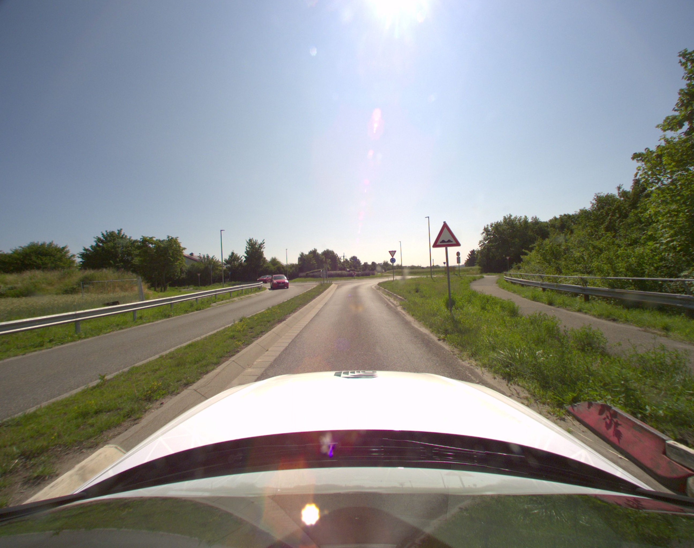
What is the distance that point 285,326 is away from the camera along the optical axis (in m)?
6.18

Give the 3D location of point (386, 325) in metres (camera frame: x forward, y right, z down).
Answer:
(6.21, 0.84, 1.25)

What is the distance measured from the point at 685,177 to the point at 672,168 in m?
0.84

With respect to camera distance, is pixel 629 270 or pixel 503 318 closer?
pixel 503 318

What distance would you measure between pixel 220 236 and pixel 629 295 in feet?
125

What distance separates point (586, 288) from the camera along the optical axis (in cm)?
995

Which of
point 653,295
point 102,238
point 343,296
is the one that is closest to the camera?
point 653,295

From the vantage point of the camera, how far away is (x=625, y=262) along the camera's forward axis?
8.53 metres

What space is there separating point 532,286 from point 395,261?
572 inches

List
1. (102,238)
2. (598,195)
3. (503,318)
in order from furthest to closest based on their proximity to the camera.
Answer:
(102,238)
(598,195)
(503,318)

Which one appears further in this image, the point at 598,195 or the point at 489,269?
the point at 489,269

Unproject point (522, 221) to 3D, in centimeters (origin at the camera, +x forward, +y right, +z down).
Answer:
(5936, 3900, -1157)

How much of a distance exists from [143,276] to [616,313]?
52.2m

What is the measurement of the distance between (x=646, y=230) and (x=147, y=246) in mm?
45211

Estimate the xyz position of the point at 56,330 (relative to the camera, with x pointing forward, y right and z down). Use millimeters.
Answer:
(8361, -9523, 1832)

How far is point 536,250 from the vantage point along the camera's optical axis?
795 inches

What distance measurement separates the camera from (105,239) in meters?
41.7

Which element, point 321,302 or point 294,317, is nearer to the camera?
point 294,317

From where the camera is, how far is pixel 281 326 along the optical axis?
6071 mm

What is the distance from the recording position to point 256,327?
551cm

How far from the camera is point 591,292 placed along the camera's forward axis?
10.8 metres

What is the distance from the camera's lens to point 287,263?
64.3 m

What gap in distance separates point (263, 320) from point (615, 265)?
38.8 feet
